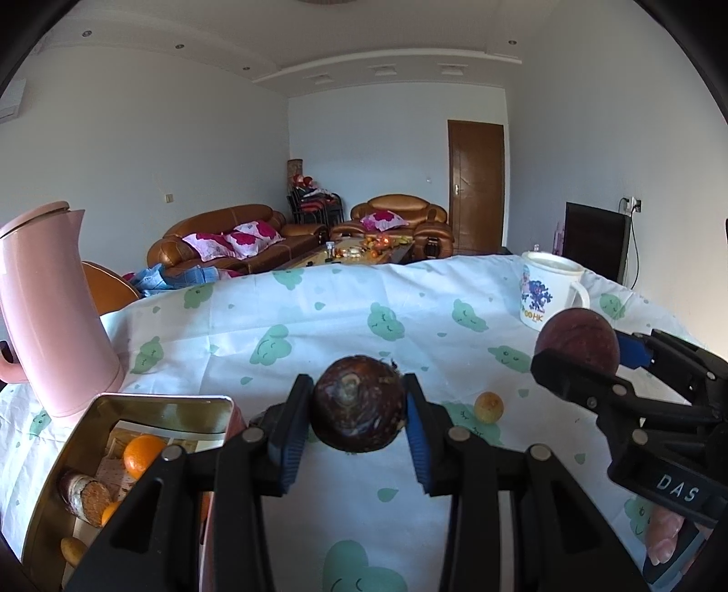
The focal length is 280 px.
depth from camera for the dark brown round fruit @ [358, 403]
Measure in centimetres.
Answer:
9.8
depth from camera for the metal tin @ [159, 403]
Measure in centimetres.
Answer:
17.1
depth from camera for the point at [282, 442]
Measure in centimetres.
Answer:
7.4
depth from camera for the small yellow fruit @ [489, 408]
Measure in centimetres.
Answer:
19.3
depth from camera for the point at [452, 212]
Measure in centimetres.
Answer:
389.6
